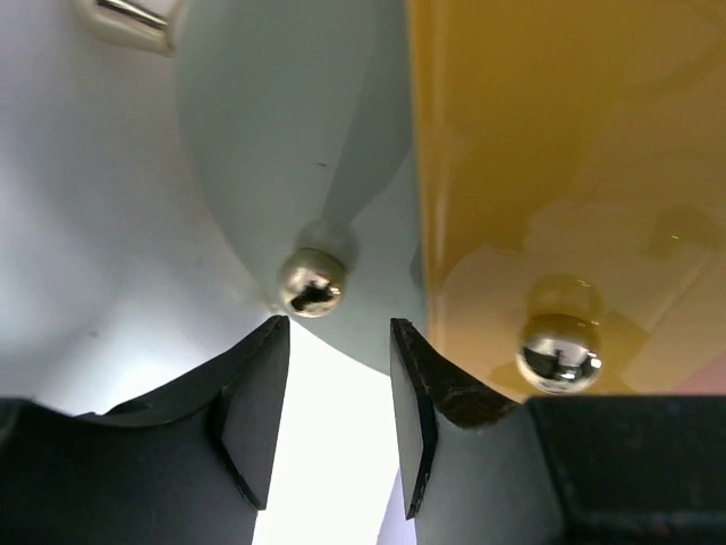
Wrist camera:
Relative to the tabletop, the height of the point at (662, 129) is 143 mm.
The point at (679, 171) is 149 mm above the tabletop.
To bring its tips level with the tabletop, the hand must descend 71 mm.
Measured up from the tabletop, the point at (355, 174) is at 80 mm.
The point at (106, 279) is 0 mm above the tabletop.
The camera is 120 mm above the tabletop.
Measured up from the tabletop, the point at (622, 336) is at 155 mm.
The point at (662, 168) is 145 mm above the tabletop.
